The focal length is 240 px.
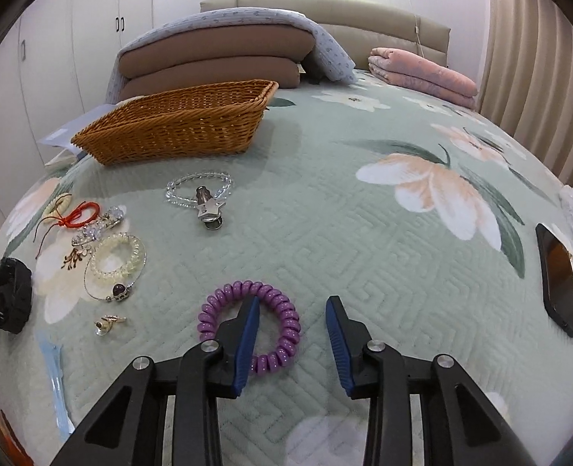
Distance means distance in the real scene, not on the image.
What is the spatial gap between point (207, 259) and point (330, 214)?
9.6 cm

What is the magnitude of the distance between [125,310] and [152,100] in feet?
1.250

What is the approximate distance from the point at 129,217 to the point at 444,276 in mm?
261

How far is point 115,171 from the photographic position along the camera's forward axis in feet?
0.797

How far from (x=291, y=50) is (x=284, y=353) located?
731 mm

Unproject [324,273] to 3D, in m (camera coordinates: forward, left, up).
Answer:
(0.141, -0.023, -0.024)

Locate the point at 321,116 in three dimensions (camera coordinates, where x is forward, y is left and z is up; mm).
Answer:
(365, -58, 200)

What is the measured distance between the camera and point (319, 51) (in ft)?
1.794

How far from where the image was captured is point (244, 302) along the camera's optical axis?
109 millimetres

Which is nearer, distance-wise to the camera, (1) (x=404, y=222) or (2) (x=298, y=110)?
(1) (x=404, y=222)

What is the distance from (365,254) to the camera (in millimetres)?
151

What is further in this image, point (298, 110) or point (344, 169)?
point (298, 110)

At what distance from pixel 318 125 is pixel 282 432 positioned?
0.359m

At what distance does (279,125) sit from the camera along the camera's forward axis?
32.1 cm

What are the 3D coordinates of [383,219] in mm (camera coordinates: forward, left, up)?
(176, -77, 11)

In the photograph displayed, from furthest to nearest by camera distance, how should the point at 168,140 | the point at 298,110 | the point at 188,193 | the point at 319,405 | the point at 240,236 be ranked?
1. the point at 298,110
2. the point at 168,140
3. the point at 188,193
4. the point at 240,236
5. the point at 319,405

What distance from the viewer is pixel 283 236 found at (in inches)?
6.39

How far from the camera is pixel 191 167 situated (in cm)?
23.3

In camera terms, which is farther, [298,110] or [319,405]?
[298,110]

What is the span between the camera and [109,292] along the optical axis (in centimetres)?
12.5

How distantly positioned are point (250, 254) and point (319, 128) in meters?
0.246

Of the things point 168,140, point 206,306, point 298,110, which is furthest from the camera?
point 298,110

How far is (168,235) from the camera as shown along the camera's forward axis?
0.163 meters
